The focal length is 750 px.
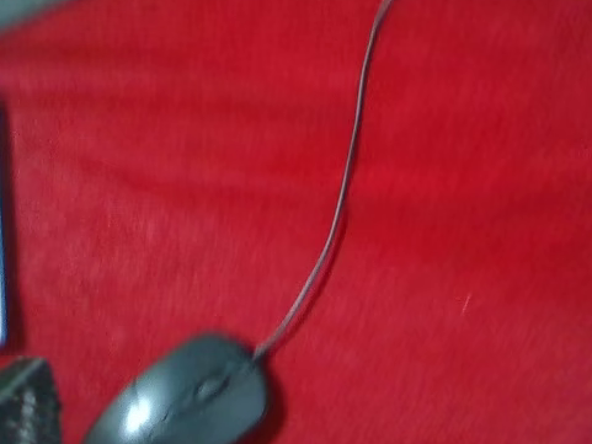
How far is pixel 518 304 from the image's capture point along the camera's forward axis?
0.392m

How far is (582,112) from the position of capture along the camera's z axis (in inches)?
15.86

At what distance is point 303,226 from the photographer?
415mm

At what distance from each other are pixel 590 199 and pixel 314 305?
157 millimetres

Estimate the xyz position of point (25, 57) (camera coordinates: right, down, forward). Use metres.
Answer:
(-0.161, -0.098, 0.454)

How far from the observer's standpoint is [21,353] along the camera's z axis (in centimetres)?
42.6

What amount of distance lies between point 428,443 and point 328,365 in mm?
65

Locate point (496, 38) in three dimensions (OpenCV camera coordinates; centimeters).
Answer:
(11.2, -10.2, 41.7)

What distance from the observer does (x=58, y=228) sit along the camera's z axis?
1.427ft

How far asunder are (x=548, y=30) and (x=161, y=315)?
266 mm

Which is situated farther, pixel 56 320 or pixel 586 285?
pixel 56 320

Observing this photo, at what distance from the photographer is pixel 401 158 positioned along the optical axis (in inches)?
16.25

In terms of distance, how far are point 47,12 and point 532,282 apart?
1.054ft

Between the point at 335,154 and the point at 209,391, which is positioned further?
the point at 335,154

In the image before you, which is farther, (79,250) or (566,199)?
(79,250)

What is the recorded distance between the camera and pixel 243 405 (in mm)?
386

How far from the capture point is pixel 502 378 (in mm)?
388

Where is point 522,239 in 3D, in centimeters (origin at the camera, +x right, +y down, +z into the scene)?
(12.0, 0.9, 39.6)

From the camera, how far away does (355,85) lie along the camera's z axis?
42.4 cm

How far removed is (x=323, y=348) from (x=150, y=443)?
0.327 ft

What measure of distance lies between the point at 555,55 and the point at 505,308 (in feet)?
0.465
